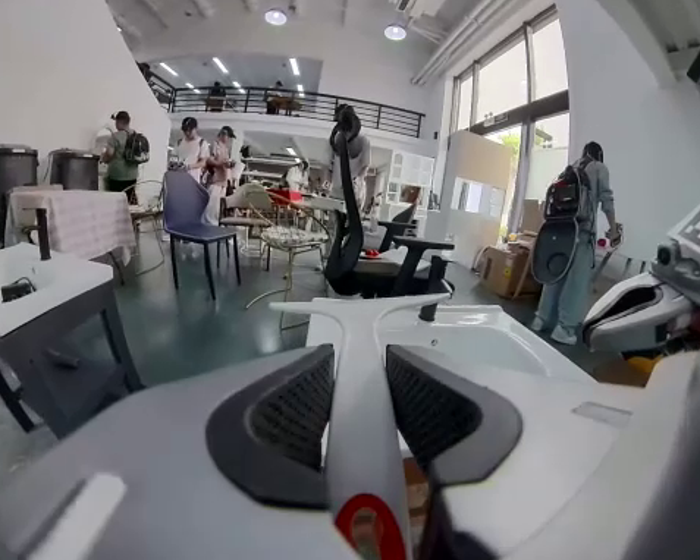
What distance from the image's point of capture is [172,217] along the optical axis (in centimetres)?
124.1

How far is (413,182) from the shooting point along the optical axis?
4.375m

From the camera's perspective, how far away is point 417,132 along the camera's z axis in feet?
17.890

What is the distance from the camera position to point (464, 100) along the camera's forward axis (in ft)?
12.866

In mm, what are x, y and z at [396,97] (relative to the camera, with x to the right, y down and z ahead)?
(1354, -5243, 4975)

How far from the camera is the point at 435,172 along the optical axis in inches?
182.60

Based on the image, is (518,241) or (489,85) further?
(489,85)

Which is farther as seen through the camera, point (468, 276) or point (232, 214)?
point (468, 276)

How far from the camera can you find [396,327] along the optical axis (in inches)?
21.40

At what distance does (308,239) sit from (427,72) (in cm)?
658.5

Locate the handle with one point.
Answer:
(360, 439)

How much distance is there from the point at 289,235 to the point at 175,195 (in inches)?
34.83

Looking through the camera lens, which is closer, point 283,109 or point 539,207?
point 539,207

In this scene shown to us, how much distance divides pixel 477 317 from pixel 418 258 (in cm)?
31.2

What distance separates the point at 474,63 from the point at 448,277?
5196mm

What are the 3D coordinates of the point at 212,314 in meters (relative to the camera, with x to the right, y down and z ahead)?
(-0.829, 0.230, 1.239)

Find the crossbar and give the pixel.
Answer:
[329,307]

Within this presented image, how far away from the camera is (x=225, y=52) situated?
12.829 feet

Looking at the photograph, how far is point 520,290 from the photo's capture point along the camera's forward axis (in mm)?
2021
